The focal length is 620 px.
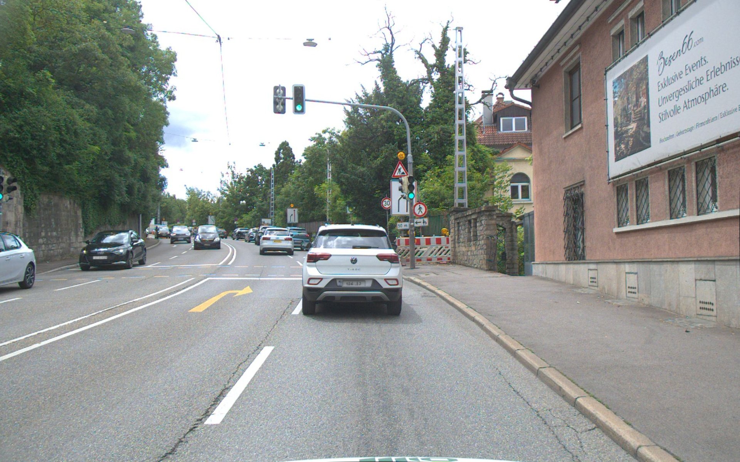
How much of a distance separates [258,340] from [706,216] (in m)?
6.84

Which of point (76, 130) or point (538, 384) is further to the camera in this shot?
point (76, 130)

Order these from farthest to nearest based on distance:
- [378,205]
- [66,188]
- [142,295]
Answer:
1. [378,205]
2. [66,188]
3. [142,295]

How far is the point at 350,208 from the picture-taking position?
43.9 metres

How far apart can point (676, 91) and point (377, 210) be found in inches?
1015

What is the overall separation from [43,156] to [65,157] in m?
2.50

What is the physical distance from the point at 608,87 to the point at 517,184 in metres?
27.1

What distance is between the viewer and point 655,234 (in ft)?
35.6

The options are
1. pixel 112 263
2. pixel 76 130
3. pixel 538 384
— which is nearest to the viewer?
pixel 538 384

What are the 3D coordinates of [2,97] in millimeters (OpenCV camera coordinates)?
(-14374, -4746, 23942)

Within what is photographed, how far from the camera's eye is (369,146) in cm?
3670

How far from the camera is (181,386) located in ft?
20.7

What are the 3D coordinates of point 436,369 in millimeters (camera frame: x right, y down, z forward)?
(700, 1561, 7152)

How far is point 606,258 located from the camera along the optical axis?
13.0m

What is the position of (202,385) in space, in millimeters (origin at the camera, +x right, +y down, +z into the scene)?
(-1771, 1536, 6334)

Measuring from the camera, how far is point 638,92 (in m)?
11.3

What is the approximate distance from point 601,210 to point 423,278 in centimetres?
627

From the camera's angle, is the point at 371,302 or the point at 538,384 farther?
the point at 371,302

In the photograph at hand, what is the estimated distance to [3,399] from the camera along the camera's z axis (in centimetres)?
586

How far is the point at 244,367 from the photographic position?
7136 millimetres

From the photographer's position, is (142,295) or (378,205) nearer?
(142,295)

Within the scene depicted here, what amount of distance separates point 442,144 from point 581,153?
850 inches

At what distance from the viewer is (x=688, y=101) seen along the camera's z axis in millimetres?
9547
